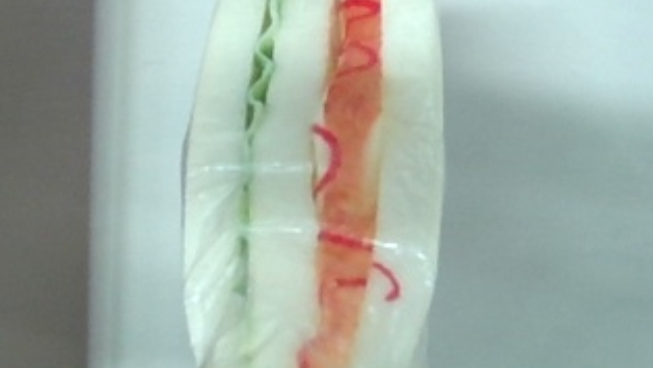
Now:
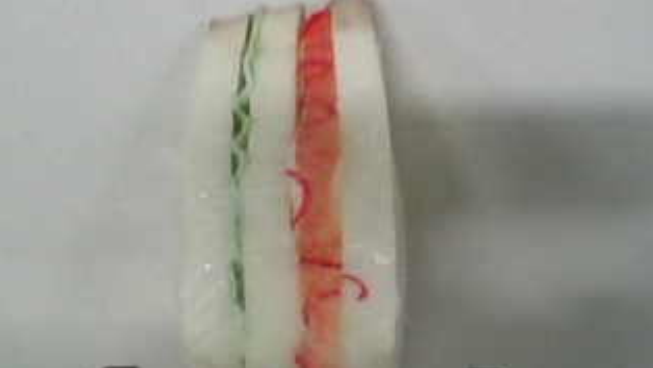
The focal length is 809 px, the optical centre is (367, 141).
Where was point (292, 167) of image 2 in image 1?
moved
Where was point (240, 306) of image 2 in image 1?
moved
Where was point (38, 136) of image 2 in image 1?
hidden
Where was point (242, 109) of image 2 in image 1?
moved
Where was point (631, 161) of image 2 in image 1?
out of view
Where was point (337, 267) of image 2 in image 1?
moved
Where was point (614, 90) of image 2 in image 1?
out of view
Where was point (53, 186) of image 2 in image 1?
hidden
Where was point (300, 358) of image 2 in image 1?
moved
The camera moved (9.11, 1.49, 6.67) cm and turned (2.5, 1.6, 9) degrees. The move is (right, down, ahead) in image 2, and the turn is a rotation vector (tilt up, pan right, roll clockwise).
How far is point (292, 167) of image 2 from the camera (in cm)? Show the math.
Same point in image 1: it moved, so can't triangulate
Depth ≈ 17.7 cm
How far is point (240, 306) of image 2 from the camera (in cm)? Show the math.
Same point in image 1: it moved, so can't triangulate
Depth ≈ 16.4 cm
